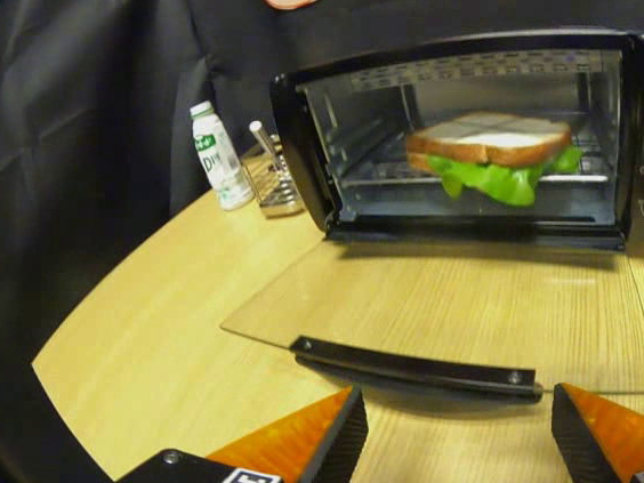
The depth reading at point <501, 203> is 10.4 inches.
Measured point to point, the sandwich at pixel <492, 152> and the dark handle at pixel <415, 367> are 7.0 inches apart.
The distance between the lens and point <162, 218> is 37.1 inches.
